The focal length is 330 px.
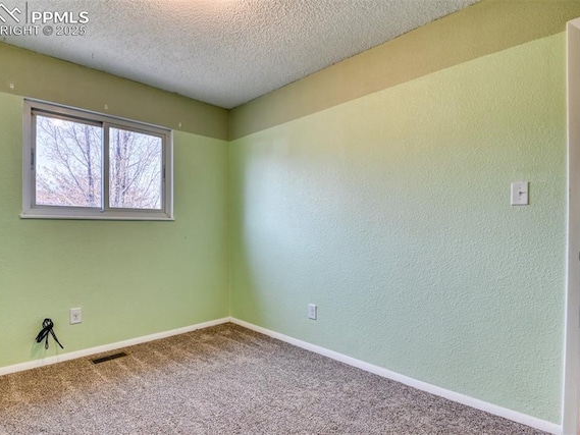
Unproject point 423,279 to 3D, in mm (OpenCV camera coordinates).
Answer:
(863, 402, 2128)

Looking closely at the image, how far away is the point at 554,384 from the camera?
1656 millimetres

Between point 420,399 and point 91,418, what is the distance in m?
1.87

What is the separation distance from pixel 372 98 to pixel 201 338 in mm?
2537

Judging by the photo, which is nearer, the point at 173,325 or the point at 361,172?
the point at 361,172

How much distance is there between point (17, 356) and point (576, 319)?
343 cm

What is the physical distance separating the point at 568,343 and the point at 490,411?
57 centimetres

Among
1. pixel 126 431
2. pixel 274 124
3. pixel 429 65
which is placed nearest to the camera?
pixel 126 431

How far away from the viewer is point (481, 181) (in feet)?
6.23

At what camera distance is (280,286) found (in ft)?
10.1

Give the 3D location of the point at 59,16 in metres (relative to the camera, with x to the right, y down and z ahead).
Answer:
(-1.40, -1.22, 1.98)

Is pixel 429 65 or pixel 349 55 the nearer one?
pixel 429 65

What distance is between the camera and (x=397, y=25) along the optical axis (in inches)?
83.1

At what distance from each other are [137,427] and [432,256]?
6.36 feet

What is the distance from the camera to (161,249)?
3076mm

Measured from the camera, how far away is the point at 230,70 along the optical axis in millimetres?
2691

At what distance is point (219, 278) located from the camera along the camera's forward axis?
3.54 meters

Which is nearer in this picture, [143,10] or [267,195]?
[143,10]

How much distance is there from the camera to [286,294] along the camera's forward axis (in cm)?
302

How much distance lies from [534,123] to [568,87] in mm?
202

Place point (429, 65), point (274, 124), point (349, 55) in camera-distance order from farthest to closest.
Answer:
point (274, 124) > point (349, 55) > point (429, 65)

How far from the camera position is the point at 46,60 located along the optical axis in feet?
7.98

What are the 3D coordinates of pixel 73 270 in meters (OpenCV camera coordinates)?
(-1.70, 0.42, 2.56)
